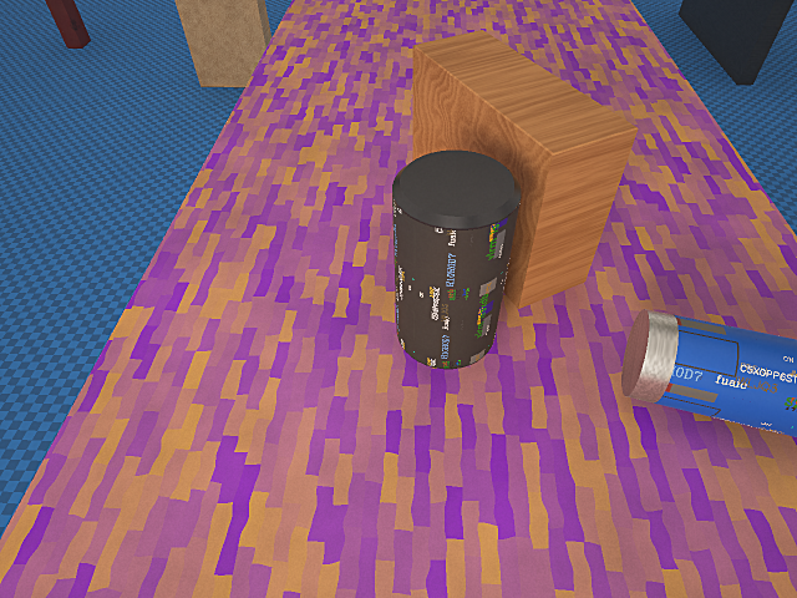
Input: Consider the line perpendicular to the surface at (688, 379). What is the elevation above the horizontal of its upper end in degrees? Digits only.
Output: 31
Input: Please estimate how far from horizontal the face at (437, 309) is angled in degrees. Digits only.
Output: 90
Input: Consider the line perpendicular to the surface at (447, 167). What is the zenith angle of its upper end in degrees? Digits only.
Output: 0
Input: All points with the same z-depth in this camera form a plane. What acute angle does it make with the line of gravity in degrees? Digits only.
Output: 47
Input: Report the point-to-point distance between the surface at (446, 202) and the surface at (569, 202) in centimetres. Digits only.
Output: 10
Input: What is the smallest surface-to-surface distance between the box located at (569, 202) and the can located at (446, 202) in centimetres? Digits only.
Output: 2
